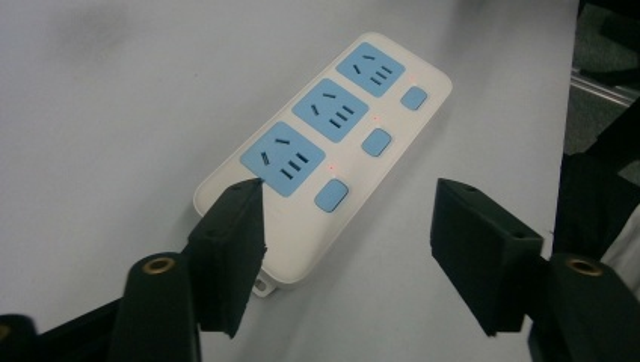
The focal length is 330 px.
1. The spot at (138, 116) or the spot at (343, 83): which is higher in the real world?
The spot at (343, 83) is higher.
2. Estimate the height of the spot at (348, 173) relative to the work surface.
It's 2.9 cm up.
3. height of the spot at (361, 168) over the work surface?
Its height is 2.9 cm.
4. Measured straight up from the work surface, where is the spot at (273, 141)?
It's 3.0 cm up.
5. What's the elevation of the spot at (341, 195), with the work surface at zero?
It's 2.9 cm up.
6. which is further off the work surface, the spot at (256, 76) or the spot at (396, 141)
The spot at (396, 141) is higher.
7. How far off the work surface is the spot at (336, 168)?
Its height is 2.9 cm.
